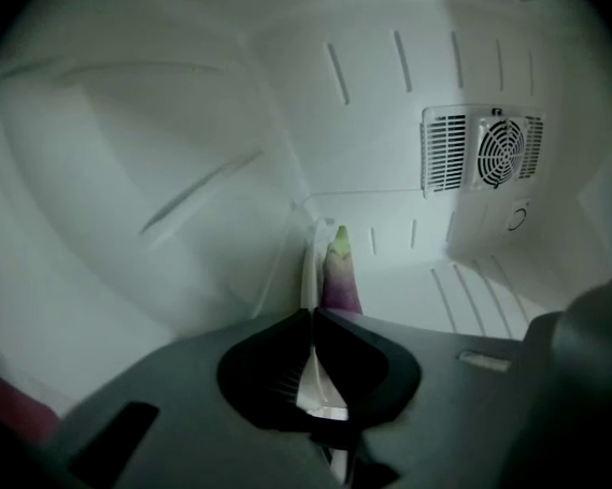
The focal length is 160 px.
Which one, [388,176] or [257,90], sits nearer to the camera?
[257,90]

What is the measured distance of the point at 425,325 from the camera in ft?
0.589

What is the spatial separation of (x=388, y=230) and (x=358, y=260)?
0.073 meters

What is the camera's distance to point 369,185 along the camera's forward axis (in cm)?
17.2

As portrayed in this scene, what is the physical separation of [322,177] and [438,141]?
134mm

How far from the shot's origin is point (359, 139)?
5.39 inches

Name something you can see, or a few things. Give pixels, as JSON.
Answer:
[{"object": "eggplant", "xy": [341, 272]}]

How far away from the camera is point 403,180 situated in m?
0.160

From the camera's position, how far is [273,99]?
0.117 meters

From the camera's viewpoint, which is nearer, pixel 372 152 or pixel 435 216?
pixel 372 152

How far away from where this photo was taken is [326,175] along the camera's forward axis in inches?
6.73

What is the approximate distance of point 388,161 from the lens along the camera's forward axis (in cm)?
14.8

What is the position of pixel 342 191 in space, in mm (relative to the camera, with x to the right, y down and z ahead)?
(43, -62, 183)

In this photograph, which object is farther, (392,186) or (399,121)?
(392,186)

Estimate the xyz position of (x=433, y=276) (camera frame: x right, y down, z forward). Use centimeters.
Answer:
(20.1, 5.4, 21.5)

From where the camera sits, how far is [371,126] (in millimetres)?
126

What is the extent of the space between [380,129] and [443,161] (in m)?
0.084

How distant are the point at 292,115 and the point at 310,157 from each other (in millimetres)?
46
